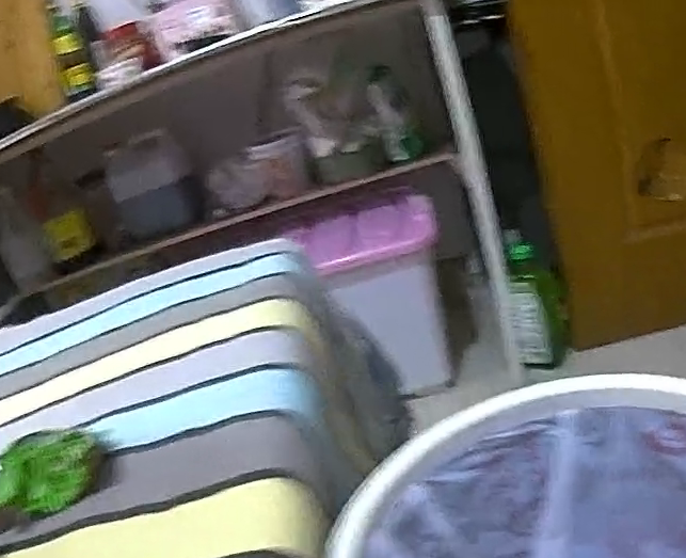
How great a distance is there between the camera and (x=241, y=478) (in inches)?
11.19

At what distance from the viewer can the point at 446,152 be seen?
4.215 feet

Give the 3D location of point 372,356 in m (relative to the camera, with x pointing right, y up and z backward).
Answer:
(0.030, -0.079, -0.662)

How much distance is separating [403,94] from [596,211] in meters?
0.450

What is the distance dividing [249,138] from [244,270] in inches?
37.47

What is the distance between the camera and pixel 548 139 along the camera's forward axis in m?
1.081

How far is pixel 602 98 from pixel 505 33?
343 millimetres

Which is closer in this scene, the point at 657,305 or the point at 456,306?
the point at 657,305

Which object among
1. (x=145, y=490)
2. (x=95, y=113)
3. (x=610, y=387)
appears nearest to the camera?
(x=145, y=490)

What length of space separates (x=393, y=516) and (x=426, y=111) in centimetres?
117.5

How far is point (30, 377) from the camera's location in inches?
19.90

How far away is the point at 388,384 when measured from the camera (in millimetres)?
695

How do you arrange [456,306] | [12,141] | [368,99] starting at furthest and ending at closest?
[456,306] → [368,99] → [12,141]

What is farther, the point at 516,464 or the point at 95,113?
the point at 95,113

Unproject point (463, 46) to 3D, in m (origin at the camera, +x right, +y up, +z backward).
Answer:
(0.241, 0.503, -1.319)

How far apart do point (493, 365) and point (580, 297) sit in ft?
0.730

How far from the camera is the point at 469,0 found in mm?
1328

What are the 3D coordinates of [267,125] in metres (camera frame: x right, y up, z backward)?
(-0.168, 0.349, -1.442)

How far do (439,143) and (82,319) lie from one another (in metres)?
0.932

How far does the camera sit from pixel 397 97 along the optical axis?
4.201 feet

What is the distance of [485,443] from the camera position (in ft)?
1.140

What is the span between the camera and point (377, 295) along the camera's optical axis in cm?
113.3

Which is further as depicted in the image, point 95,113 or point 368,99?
point 368,99
